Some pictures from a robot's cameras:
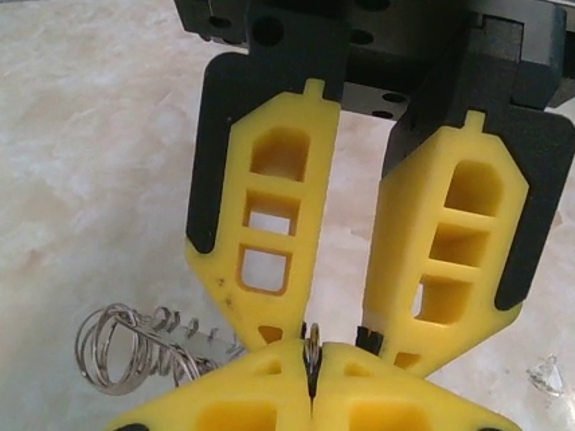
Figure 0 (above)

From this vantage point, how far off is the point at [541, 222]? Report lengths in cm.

10.2 cm.

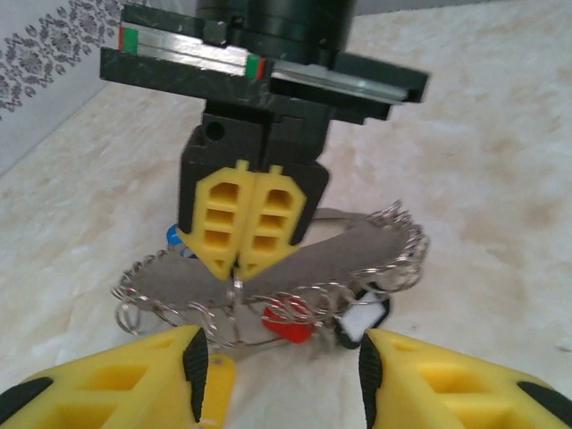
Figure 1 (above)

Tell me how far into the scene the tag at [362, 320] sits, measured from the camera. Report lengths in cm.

18.7 cm.

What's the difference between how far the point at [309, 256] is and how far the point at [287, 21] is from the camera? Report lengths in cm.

8.9 cm.

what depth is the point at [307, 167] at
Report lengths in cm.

12.0 cm.

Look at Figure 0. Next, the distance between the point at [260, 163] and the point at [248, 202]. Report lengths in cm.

0.8 cm.

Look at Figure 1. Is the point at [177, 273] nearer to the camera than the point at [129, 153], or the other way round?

The point at [177, 273].

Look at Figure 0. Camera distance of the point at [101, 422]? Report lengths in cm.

23.0 cm.

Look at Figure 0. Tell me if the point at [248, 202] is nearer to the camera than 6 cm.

No.

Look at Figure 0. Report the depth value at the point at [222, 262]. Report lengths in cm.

10.4 cm.

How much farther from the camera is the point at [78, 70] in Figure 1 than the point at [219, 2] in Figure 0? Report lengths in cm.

43.2 cm.

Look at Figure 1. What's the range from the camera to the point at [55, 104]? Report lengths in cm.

51.5 cm.

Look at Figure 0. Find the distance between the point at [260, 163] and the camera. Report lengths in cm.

10.7 cm.

